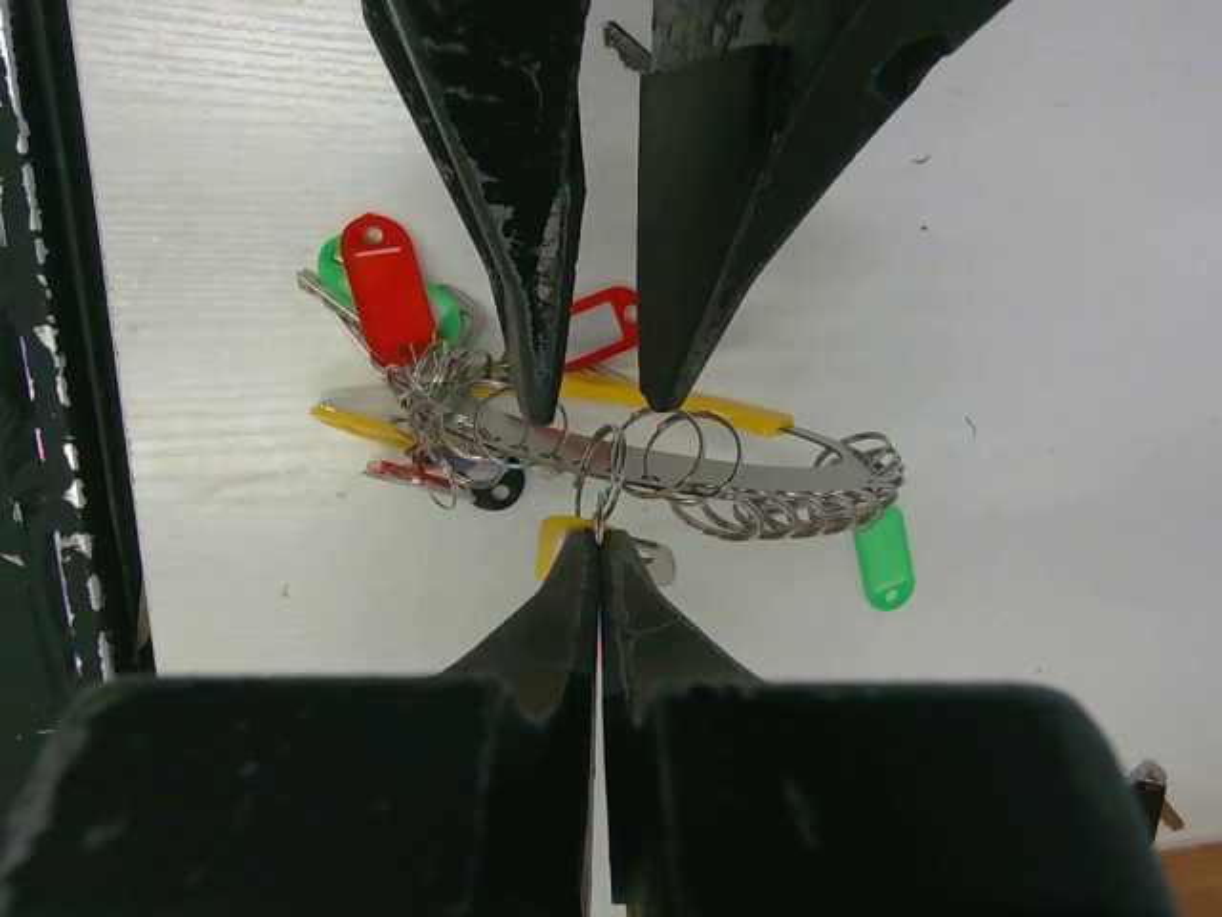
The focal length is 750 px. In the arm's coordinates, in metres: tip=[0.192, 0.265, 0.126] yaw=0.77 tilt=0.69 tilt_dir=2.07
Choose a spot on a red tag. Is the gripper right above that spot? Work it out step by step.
Red tag: pixel (375, 247)
Spot straight below the gripper: (530, 435)
Gap right in the picture ≈ -0.048 m
Gap up in the picture ≈ 0.063 m
Picture right, in the arm's axes = (cos(yaw), sin(yaw)) = (cos(0.77), sin(0.77)) = (0.718, 0.696)
Picture up, in the arm's axes = (-sin(yaw), cos(yaw)) = (-0.696, 0.718)
Move = gap right × picture right + gap up × picture up = -0.048 × (0.718, 0.696) + 0.063 × (-0.696, 0.718) = (-0.078, 0.012) m
Goal = tip + move = (0.192, 0.265) + (-0.078, 0.012) = (0.114, 0.277) m
Length of the move = √((-0.078)² + 0.012²) = 0.079 m
Lined up (within 0.02 m)? 0.079 ≥ 0.02, so no
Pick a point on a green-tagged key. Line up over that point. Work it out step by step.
Green-tagged key: pixel (884, 558)
Spot straight below the gripper: (530, 435)
Gap right in the picture ≈ 0.141 m
Gap up in the picture ≈ -0.056 m
Picture right, in the arm's axes = (cos(yaw), sin(yaw)) = (cos(0.77), sin(0.77)) = (0.718, 0.696)
Picture up, in the arm's axes = (-sin(yaw), cos(yaw)) = (-0.696, 0.718)
Move = gap right × picture right + gap up × picture up = 0.141 × (0.718, 0.696) + (-0.056) × (-0.696, 0.718) = (0.140, 0.058) m
Goal = tip + move = (0.192, 0.265) + (0.140, 0.058) = (0.332, 0.323) m
Length of the move = √(0.140² + 0.058²) = 0.152 m
Lined up before moving (within 0.02 m)? 0.152 ≥ 0.02, so no
